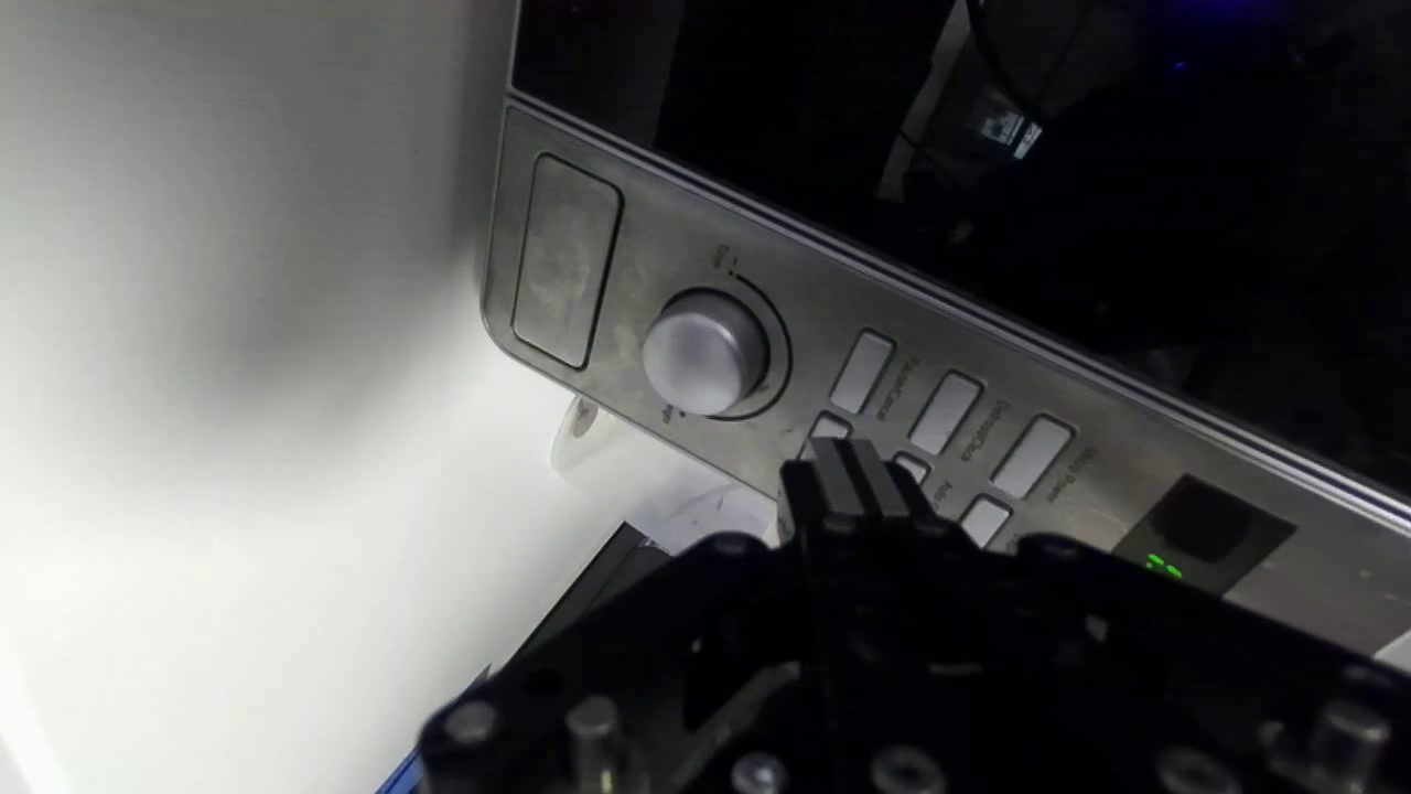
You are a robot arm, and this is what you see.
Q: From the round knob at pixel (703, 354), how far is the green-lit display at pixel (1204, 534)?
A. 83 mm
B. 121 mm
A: B
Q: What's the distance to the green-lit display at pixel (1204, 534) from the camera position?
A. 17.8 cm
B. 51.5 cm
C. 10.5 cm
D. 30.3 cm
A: A
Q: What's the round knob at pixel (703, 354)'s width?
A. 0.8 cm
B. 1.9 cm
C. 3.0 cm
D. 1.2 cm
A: C
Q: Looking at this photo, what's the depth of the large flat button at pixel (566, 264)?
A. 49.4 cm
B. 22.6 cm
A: B
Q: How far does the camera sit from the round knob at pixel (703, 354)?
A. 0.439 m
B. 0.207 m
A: B
